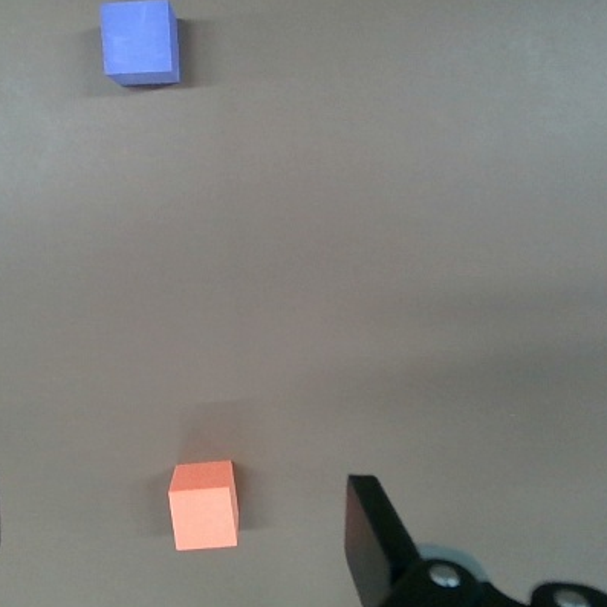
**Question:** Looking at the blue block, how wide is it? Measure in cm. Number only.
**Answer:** 6.3

